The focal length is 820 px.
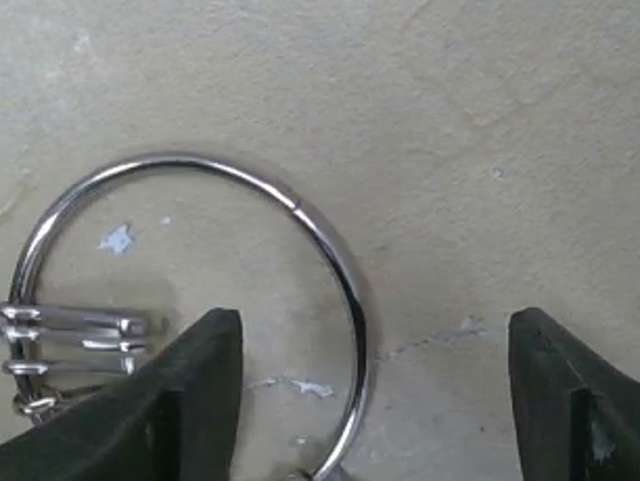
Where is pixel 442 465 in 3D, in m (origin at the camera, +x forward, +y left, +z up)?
(0.178, -0.027, -0.049)

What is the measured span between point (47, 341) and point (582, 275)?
0.397 ft

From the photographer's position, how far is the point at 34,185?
187mm

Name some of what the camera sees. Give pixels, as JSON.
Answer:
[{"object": "large thin silver ring", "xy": [193, 174]}]

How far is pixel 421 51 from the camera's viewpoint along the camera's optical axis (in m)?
0.162

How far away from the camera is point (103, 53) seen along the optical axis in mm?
178

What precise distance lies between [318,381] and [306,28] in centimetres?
7.5

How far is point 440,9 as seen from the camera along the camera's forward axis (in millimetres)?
160

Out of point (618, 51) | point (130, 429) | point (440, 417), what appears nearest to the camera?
point (130, 429)

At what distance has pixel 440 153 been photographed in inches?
6.50

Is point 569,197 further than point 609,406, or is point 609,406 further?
point 569,197

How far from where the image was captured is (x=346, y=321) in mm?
177

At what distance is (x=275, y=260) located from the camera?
17.8 cm

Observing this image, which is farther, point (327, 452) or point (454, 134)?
point (327, 452)

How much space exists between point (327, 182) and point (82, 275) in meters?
0.061

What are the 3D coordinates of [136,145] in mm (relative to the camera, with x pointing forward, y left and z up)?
(180, 39, 21)

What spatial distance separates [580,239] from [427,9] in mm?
55

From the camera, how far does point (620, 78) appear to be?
0.154 metres
